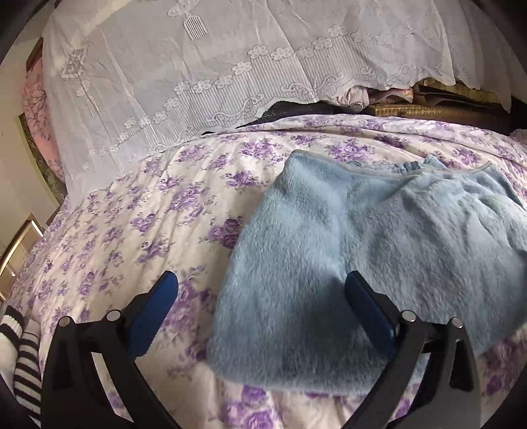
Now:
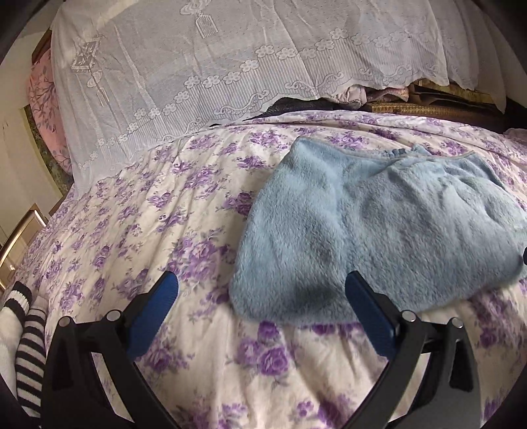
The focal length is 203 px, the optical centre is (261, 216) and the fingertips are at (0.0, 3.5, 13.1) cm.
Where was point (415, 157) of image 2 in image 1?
[431, 173]
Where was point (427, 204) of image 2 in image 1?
[450, 244]
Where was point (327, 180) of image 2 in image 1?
[328, 210]
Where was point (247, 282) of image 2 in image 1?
[228, 339]
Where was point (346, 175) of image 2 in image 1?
[350, 200]
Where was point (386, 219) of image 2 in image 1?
[400, 266]
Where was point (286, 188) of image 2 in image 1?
[276, 223]
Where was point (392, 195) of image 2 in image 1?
[408, 230]
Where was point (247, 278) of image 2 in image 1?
[228, 333]
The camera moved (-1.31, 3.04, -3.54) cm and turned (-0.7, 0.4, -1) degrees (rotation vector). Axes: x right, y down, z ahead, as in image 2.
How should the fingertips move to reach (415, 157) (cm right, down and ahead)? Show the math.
Same point in image 1: (431, 173)
Lens distortion: too large to triangulate
Depth by eye ≈ 20.1 cm
Right of the camera ≈ 20.3 cm
Down from the camera ≈ -7.8 cm
From the fingertips = (right, down, depth) - fingertips = (20.3, -7.8, 20.1) - (0.0, 3.5, 13.1) = (20.3, -11.3, 7.0) cm
If I closed now, would that point be between the fingertips? no
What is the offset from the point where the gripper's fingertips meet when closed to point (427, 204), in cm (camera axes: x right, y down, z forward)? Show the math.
Same point in image 1: (450, 244)
Lens distortion: too large to triangulate
Depth by eye ≈ 13.8 cm
Right of the camera ≈ 15.0 cm
Down from the camera ≈ -1.2 cm
From the fingertips = (right, down, depth) - fingertips = (15.0, -1.2, 13.8) - (0.0, 3.5, 13.1) = (15.0, -4.7, 0.7) cm
If I closed now, would that point be between the fingertips? no
